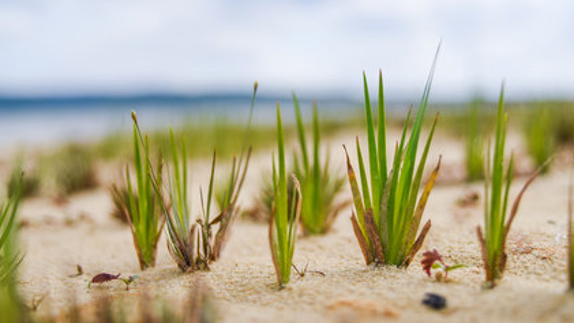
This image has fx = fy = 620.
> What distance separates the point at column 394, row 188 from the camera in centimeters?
42.4 cm
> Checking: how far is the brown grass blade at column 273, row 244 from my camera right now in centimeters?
40.0 cm
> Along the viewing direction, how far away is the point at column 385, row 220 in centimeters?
43.3 cm
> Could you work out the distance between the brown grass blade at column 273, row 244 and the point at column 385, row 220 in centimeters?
8.4 cm
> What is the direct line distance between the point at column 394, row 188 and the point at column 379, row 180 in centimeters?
1.4 cm
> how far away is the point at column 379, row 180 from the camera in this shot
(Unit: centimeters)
43.3 cm
